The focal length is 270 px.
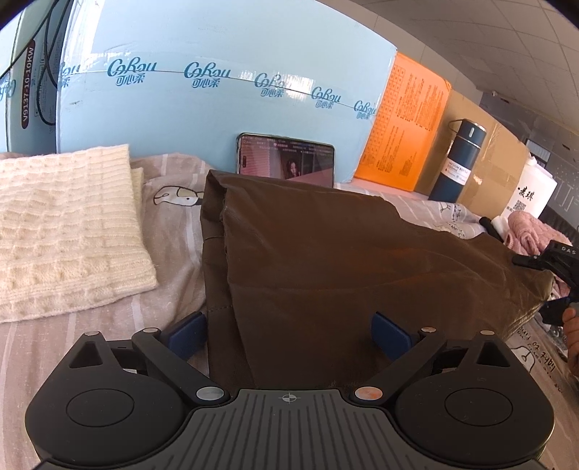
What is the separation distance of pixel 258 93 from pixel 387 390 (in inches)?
13.06

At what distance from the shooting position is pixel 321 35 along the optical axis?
0.903 feet

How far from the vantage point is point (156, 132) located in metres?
0.257

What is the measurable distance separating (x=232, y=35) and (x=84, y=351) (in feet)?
1.047

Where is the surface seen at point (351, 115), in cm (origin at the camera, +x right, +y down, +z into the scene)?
(9.7, -21.2, 38.4)

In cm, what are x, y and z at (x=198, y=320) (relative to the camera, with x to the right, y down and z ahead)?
(-4.4, 3.4, 12.2)

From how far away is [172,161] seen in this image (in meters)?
0.273

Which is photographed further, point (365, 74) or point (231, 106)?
point (365, 74)

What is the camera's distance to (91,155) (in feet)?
0.670

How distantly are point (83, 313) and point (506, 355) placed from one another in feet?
0.673

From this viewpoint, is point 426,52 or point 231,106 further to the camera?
point 426,52

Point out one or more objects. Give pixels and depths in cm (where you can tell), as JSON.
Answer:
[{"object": "blue box", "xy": [216, 101], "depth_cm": 27.3}, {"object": "brown garment", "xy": [344, 260]}, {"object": "phone", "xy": [285, 159], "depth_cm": 35.3}, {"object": "cream knit", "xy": [65, 224], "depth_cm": 14.0}]

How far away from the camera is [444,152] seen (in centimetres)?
53.5

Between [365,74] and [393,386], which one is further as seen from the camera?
[365,74]

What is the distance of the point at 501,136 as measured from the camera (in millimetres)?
522

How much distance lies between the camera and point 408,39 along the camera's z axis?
10.669 feet

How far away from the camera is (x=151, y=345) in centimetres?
8.0

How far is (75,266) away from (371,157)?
0.530m
